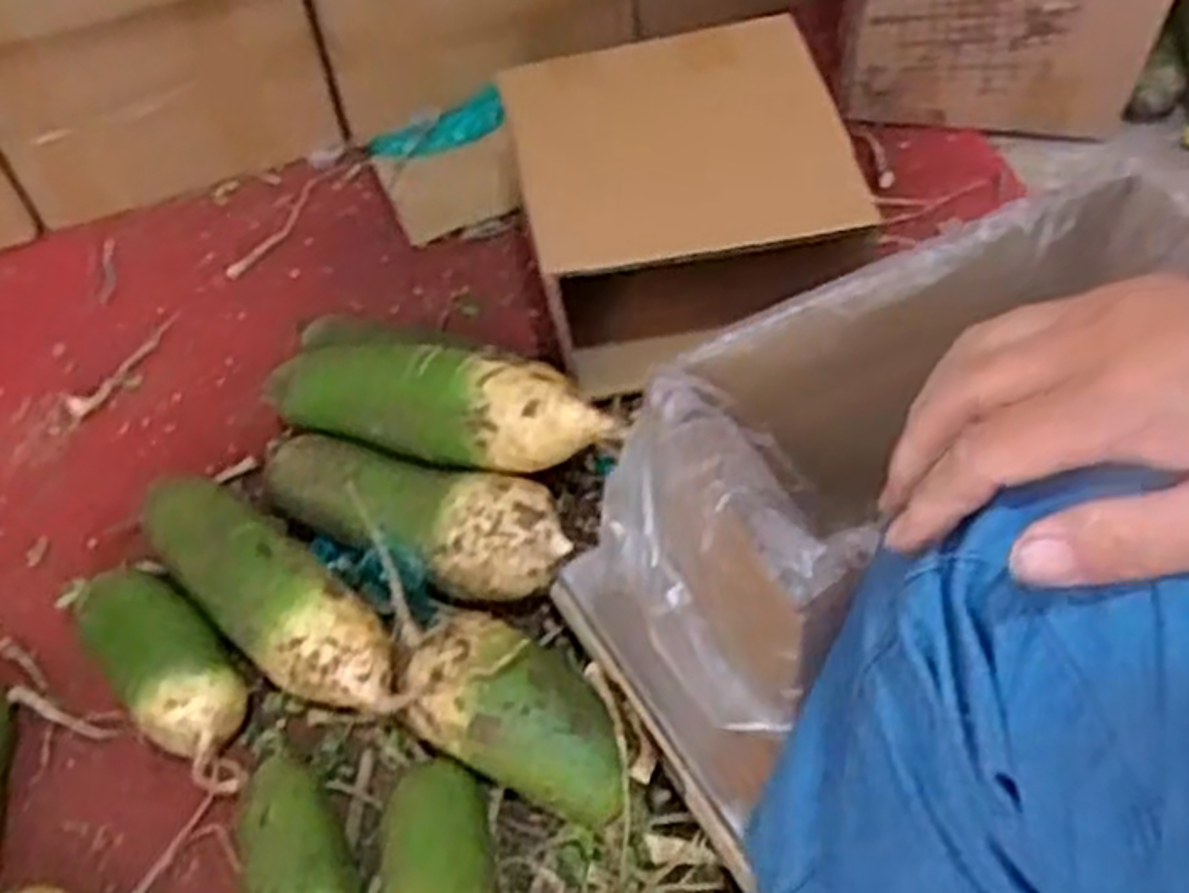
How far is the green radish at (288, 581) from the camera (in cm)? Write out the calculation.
Edge pixels: (152, 486), (397, 709)
Actual size ≈ 22.6 cm
Size in the image = √((397 − 152)² + (709 − 486)²) = 331 px
Focal length ≈ 1180 px
Depth = focal length × actual size / size in the image = 1180 × 22.6 / 331 = 80.6 cm
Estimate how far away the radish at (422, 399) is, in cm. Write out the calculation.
Edge pixels: (267, 380), (623, 426)
Actual size ≈ 25.8 cm
Size in the image = √((623 − 267)² + (426 − 380)²) = 359 px
Depth = focal length × actual size / size in the image = 1180 × 25.8 / 359 = 84.8 cm
